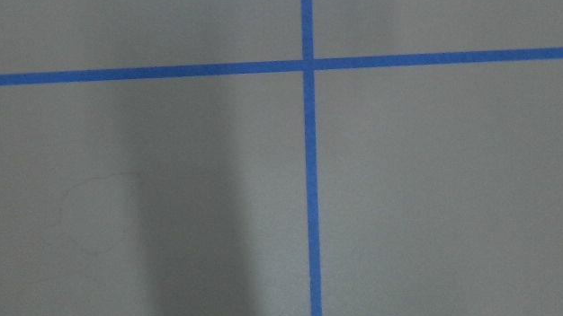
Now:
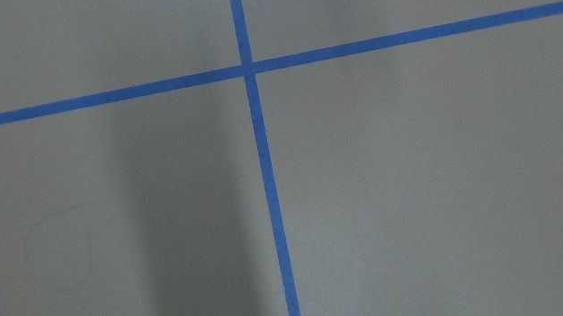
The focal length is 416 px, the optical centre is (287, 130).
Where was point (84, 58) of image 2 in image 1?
[146, 29]
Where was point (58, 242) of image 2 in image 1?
[96, 207]
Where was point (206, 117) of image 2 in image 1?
[259, 105]
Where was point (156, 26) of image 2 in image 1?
[222, 8]
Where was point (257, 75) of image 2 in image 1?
[315, 72]
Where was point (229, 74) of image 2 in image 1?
[288, 66]
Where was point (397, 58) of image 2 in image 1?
[452, 76]
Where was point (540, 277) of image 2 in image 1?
[549, 298]
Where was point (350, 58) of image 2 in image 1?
[407, 69]
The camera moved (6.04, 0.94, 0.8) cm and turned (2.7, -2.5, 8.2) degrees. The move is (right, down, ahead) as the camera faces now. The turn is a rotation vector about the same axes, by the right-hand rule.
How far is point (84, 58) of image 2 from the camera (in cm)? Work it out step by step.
In image 1: (146, 29)
Lens distortion: small
With the camera's turn undone = (146, 29) rotated by (-2.7, 2.5, -8.2) degrees = (156, 70)
Parallax in x = 156 - 84 = 72 px
Pixels from centre = 156 - 287 = -131 px
Depth = (focal length · move right - pixels from centre · move ahead) / parallax = (416 · 6.04 - (-131) · 0.8) / 72 = (2512.64 - (-104.8)) / 72 = 2617.44 / 72 = 36.4 cm
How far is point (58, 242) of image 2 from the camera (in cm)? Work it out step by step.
In image 1: (96, 207)
Lens distortion: small
With the camera's turn undone = (96, 207) rotated by (-2.7, 2.5, -8.2) degrees = (130, 251)
Parallax in x = 130 - 58 = 72 px
Pixels from centre = 130 - 287 = -157 px
Depth = (focal length · move right - pixels from centre · move ahead) / parallax = (416 · 6.04 - (-157) · 0.8) / 72 = (2512.64 - (-125.6)) / 72 = 2638.24 / 72 = 36.6 cm
